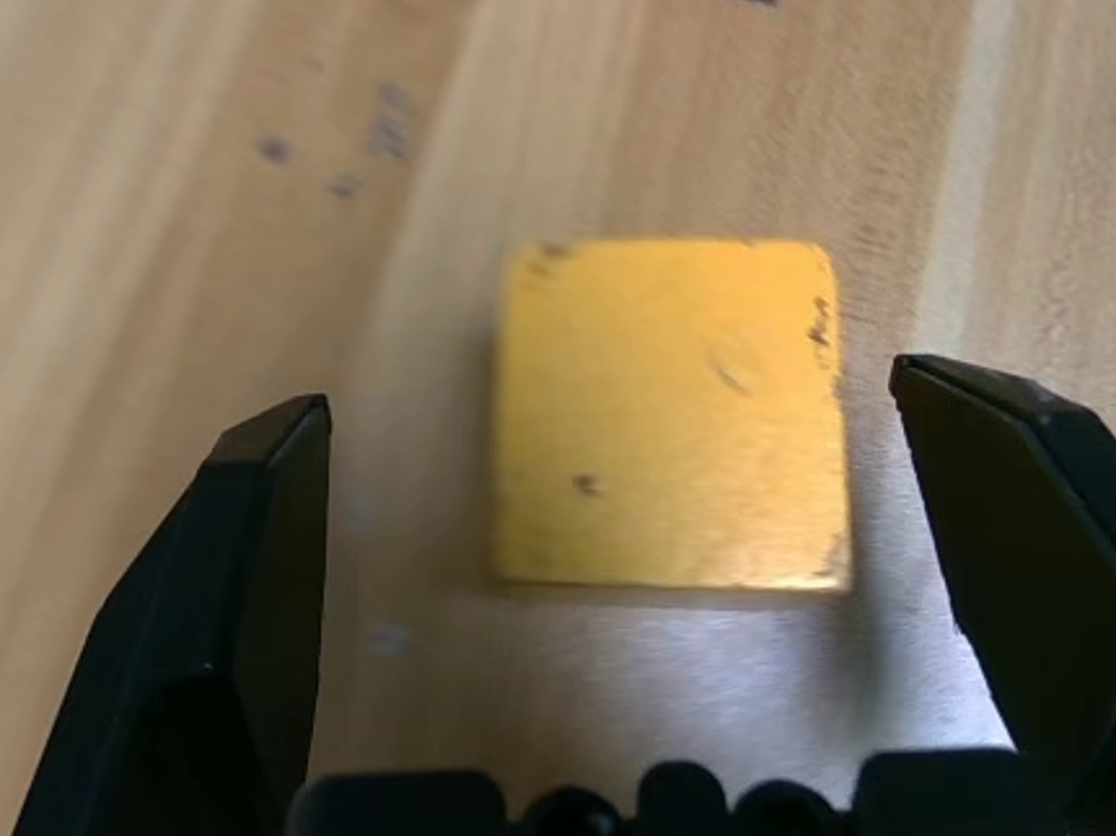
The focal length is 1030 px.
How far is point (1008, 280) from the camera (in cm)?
15.7
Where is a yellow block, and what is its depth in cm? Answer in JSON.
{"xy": [669, 412], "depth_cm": 11.6}
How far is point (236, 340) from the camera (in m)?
0.162
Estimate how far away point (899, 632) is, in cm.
14.3
